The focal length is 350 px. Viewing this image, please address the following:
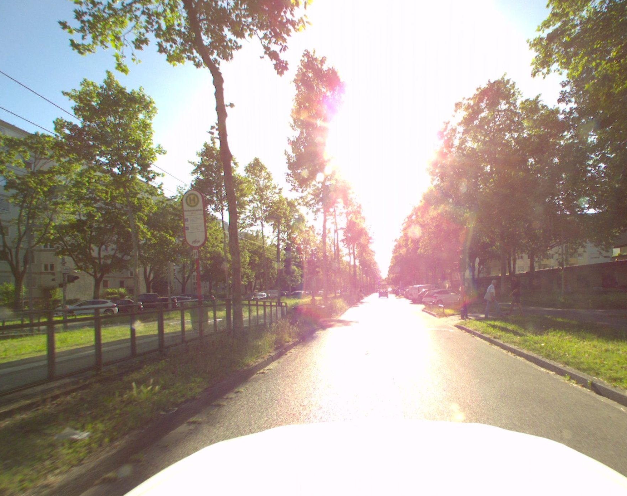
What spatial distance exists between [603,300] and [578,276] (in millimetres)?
38112

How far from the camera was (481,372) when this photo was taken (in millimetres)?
5730

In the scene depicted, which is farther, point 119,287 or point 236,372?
point 119,287

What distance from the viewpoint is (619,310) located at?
44.2 feet

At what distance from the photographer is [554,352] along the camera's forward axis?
20.1 feet

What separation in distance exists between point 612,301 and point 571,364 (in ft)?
49.6

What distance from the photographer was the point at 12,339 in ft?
44.9

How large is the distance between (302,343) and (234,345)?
2578 mm

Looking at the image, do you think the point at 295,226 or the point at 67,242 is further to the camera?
the point at 295,226

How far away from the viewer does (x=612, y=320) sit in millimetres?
10176

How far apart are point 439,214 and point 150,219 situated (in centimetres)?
3168

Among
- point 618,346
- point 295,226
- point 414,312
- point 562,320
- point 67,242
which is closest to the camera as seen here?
point 618,346

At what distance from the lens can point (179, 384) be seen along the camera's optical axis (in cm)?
498

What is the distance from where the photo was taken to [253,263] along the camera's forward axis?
7478cm

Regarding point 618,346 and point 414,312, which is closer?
point 618,346

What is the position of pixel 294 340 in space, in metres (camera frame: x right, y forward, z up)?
(-0.46, 9.59, -2.52)

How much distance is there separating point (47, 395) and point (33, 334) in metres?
12.2

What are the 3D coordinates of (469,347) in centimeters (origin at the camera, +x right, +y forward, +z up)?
(398, 810, -249)

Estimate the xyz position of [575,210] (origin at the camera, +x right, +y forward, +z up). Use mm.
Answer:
(25667, 30555, 3797)

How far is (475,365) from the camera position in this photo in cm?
617

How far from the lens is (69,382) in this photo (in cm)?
498

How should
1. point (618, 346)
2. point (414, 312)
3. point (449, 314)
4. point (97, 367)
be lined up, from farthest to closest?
1. point (414, 312)
2. point (449, 314)
3. point (618, 346)
4. point (97, 367)

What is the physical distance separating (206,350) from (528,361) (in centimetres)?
662
